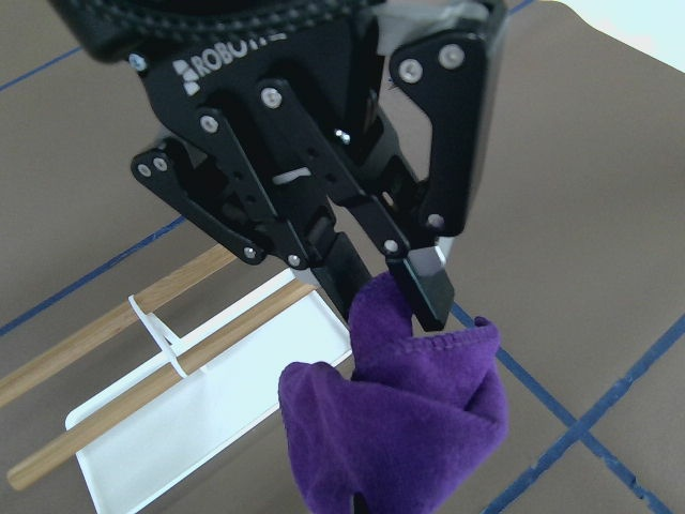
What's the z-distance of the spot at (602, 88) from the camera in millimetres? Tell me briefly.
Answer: 569 millimeters.
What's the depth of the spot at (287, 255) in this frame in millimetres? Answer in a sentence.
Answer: It's roughly 178 millimeters from the lens.
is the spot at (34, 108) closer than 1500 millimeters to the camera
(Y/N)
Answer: Y.
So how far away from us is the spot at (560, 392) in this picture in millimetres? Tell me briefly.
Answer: About 397 millimeters from the camera.
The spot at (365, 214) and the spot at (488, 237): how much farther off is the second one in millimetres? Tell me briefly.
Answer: Roughly 328 millimeters.
